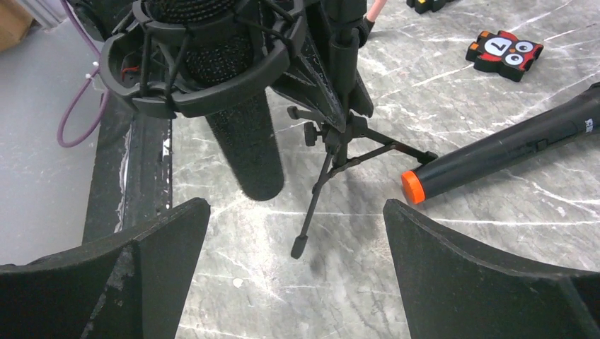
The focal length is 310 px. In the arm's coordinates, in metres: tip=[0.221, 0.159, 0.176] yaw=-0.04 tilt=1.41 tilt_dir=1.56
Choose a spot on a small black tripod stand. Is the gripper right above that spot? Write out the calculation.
Small black tripod stand: at (342, 18)
Spot straight below the gripper: (338, 277)
Gap right in the image ≈ 0.034 m
Gap up in the image ≈ 0.110 m
Image right, in the arm's axes = (cos(yaw), sin(yaw)) = (cos(-0.04), sin(-0.04)) = (0.999, -0.040)
Image up, in the arm's axes = (-sin(yaw), cos(yaw)) = (0.040, 0.999)
Move = gap right × image right + gap up × image up = 0.034 × (0.999, -0.040) + 0.110 × (0.040, 0.999) = (0.038, 0.109) m
Target = tip + move = (0.221, 0.159) + (0.038, 0.109) = (0.259, 0.268) m
Distance to move = √(0.038² + 0.109²) = 0.115 m
Lined up (within 0.02 m)? 0.115 ≥ 0.02, so no
